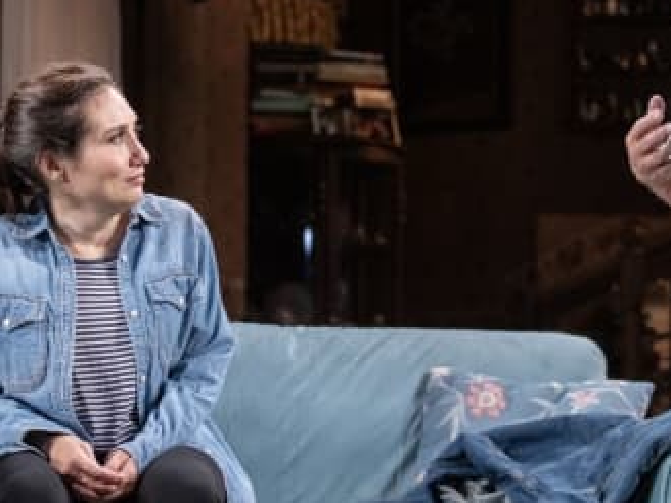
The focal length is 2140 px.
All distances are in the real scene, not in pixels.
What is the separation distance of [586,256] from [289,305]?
227 centimetres

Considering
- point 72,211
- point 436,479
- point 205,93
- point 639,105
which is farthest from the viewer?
point 639,105

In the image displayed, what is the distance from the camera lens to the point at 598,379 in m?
5.18

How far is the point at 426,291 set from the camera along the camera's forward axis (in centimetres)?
1268

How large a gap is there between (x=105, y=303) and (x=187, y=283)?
5.8 inches

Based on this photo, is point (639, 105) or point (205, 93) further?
point (639, 105)

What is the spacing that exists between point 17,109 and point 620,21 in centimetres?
906

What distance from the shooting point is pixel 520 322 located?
1217 centimetres

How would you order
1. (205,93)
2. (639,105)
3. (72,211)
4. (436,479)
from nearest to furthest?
(72,211) < (436,479) < (205,93) < (639,105)

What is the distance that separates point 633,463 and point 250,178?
6.79 m

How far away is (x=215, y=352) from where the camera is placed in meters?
3.57

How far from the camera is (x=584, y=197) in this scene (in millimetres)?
12342

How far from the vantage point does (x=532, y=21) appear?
1248 cm

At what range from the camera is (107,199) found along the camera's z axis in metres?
3.49

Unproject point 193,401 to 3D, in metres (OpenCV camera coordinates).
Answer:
(-0.23, 0.24, 3.46)

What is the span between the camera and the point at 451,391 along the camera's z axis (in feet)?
16.3

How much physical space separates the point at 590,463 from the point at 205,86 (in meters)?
6.11

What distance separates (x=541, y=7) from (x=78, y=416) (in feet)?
30.7

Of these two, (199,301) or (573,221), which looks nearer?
(199,301)

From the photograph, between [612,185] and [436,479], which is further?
[612,185]

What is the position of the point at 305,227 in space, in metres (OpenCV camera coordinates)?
(-0.15, -0.12, 10.93)

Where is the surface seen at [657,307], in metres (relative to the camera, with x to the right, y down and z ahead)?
(1.76, 0.31, 11.69)

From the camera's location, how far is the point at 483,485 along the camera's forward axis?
15.2 ft
